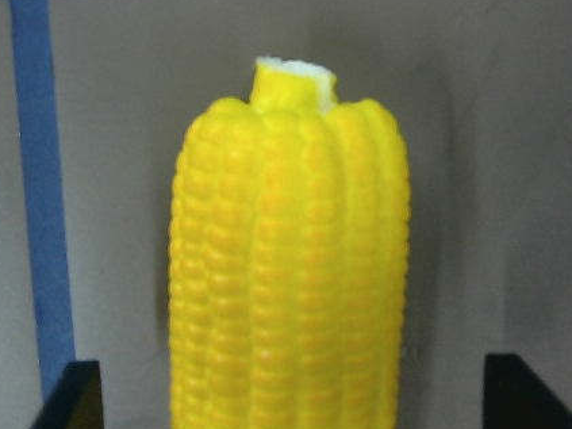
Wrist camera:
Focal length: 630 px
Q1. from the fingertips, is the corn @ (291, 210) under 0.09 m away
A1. Yes

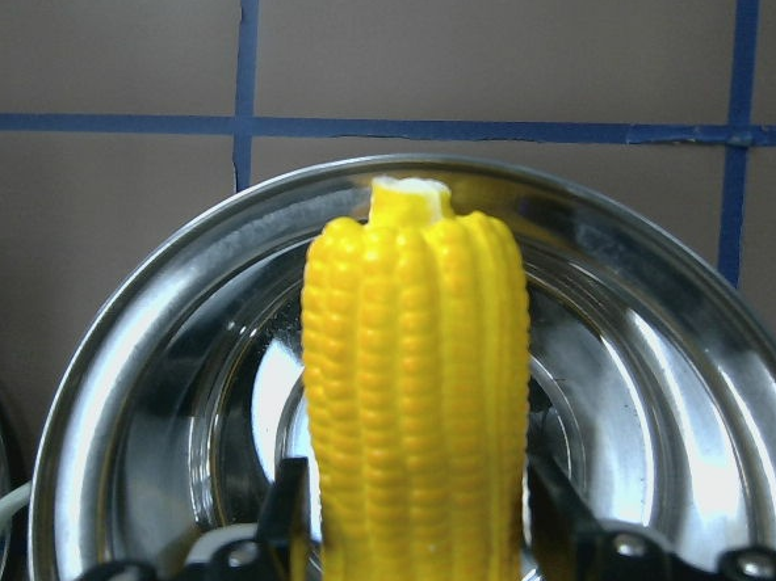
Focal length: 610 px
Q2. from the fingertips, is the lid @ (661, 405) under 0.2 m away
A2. Yes

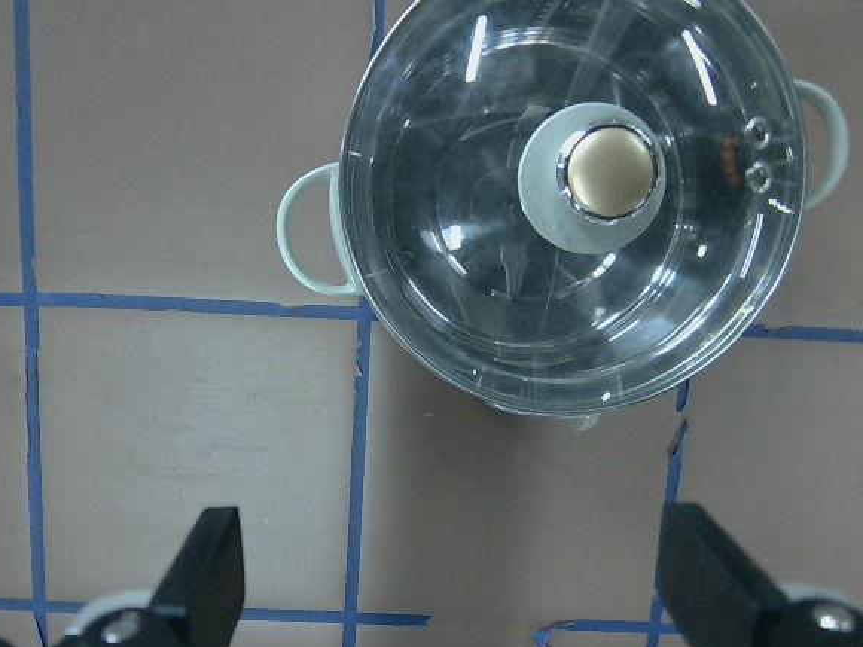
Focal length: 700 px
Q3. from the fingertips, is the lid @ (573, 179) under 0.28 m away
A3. Yes

